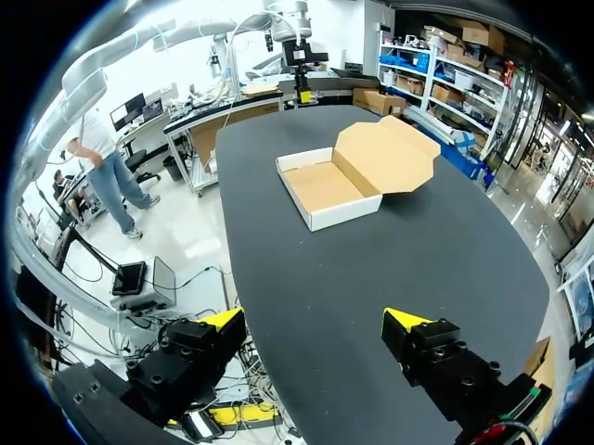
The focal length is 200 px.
From the box at (329, 185) to point (419, 285) it is 269 millimetres.
The distance between the lens and the box at (329, 185) is 411 millimetres.
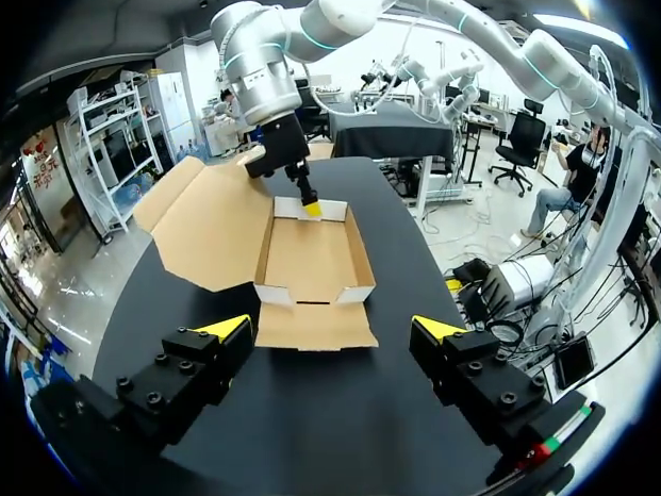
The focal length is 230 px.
From point (331, 86) to point (370, 411) it is 4924 millimetres.
The distance between the lens and the box at (313, 262) is 351 millimetres.
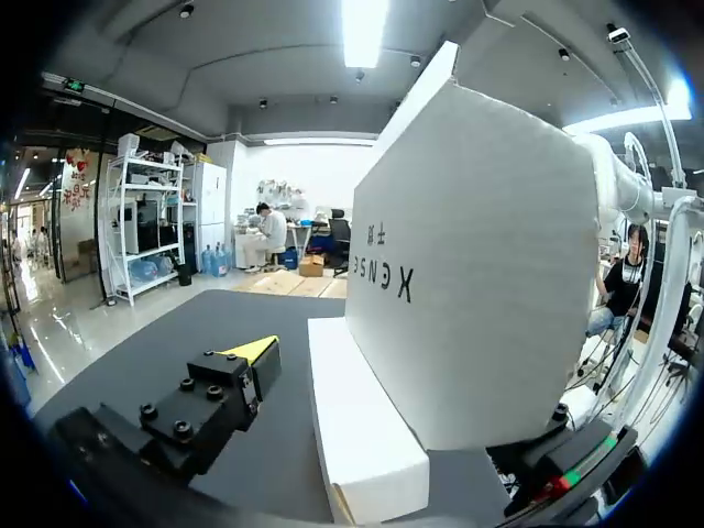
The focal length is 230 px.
From point (289, 160) to point (279, 328) it is 4955 millimetres.
The distance between the lens and point (279, 328) is 506 millimetres.
